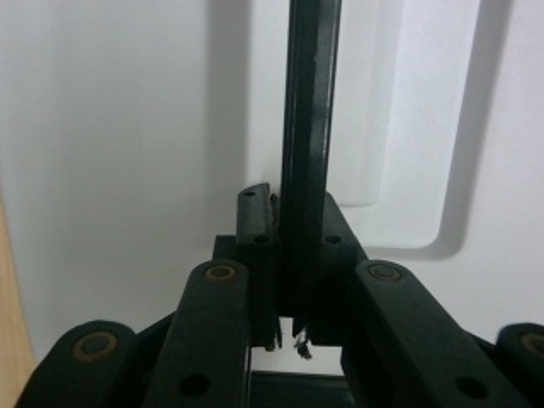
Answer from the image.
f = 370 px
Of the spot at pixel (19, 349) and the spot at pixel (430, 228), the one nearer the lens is the spot at pixel (430, 228).
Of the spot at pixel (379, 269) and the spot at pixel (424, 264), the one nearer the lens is the spot at pixel (379, 269).
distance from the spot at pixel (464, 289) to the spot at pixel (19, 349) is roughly 41.2 centimetres
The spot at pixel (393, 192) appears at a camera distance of 19.4 centimetres.
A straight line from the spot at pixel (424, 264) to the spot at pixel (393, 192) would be 4.4 centimetres long.
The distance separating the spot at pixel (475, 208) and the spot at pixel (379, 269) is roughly 14.2 centimetres.
